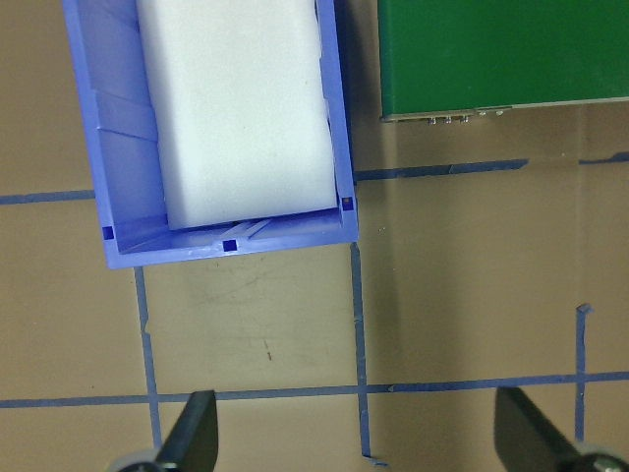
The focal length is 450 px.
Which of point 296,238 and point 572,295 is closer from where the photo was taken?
point 296,238

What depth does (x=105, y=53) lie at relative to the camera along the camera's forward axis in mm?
368

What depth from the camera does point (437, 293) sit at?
48.6 centimetres

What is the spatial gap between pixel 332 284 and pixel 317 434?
0.570ft

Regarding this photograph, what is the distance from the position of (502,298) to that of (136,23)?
18.00 inches

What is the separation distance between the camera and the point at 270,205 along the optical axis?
1.470ft

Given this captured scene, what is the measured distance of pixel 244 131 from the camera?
1.444 ft

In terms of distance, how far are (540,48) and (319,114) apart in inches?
7.82

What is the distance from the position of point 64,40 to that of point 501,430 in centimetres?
53.3

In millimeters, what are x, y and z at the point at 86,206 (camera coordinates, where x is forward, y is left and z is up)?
(495, 252, 33)

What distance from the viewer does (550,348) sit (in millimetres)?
487

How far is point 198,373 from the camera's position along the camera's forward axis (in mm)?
513

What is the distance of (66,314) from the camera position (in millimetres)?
512

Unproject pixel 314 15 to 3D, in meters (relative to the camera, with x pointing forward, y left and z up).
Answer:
(0.424, 0.004, 0.206)

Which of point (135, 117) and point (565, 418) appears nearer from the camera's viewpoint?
point (135, 117)

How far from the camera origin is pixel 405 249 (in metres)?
0.481

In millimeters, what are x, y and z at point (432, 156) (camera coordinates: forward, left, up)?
(467, -117, 82)

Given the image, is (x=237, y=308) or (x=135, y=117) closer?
(x=135, y=117)

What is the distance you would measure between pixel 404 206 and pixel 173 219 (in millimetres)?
236

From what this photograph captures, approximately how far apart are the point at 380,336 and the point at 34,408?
1.351ft

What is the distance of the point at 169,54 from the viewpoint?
0.433m
